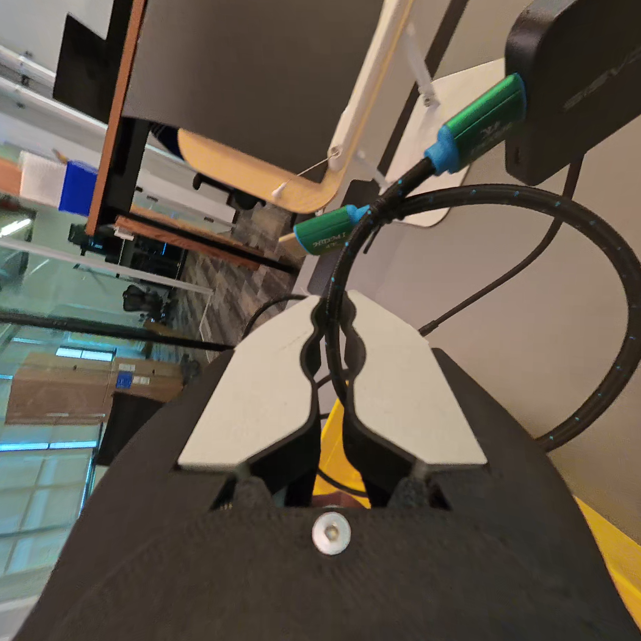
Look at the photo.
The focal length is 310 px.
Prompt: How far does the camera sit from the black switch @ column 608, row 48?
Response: I'd say 9.0 centimetres.

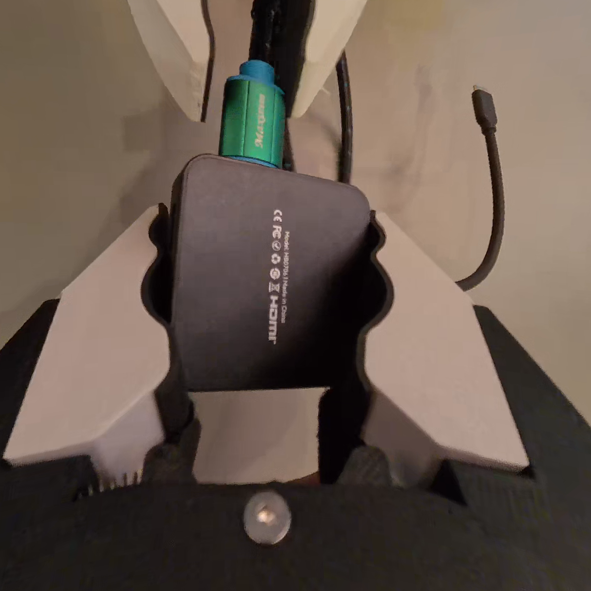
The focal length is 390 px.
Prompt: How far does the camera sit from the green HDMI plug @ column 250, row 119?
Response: I'd say 10.7 centimetres.

